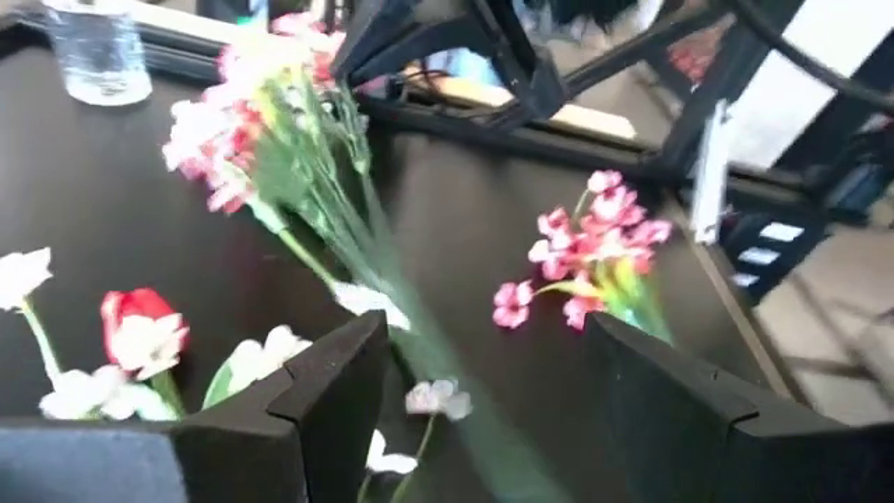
[request] For alignment with the pink blossom at [513, 298], is a left correction of the hand required? Write 1 for yes and 0 for no.
[reply] 0
[request] To have my jaws aim straight at the green flower stem at [50, 363], which way in my camera view: up or down? Reply in plain English.
[reply] In image space, the end effector points at the green flower stem at [50, 363] after moving down.
[request] Determine whether the thin stem at [284, 235] is within 10 centimetres of the end-effector fingertips. Write 1 for yes and 0 for no.
[reply] 0
